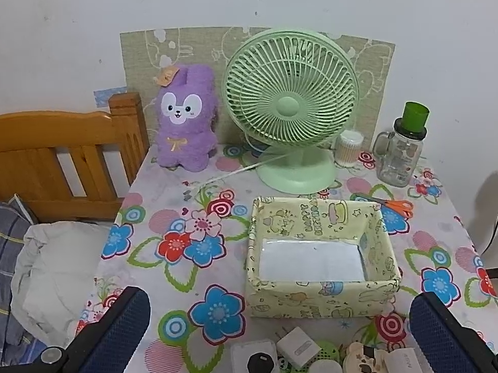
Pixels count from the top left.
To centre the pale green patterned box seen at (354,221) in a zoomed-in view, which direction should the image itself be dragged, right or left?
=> Left
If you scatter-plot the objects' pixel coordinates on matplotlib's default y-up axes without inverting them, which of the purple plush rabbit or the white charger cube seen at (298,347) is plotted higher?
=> The white charger cube
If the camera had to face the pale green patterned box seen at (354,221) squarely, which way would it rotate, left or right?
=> Right
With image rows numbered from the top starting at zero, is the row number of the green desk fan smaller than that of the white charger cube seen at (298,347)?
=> Yes
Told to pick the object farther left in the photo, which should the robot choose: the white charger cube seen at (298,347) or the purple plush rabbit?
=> The purple plush rabbit
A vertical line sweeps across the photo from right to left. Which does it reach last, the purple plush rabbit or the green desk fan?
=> The purple plush rabbit
